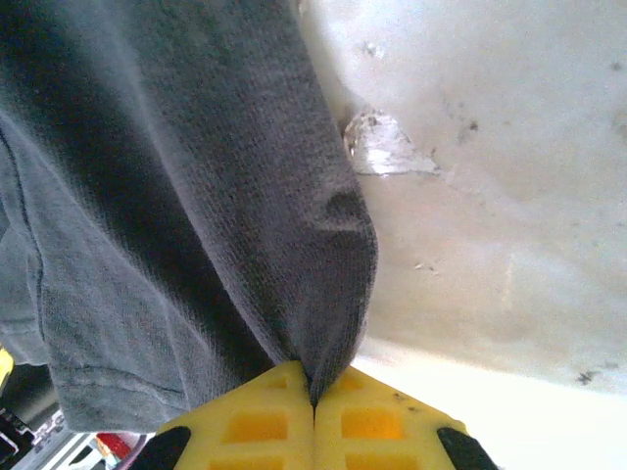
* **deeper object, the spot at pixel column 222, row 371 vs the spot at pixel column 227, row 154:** The spot at pixel column 222, row 371
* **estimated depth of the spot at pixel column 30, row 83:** 0.099 meters
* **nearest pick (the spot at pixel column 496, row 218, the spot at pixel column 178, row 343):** The spot at pixel column 496, row 218
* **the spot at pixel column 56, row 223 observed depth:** 0.139 meters
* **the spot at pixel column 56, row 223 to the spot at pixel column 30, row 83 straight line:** 0.056 meters
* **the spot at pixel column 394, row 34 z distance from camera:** 0.056 meters
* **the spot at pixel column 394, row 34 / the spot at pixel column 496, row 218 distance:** 0.034 meters
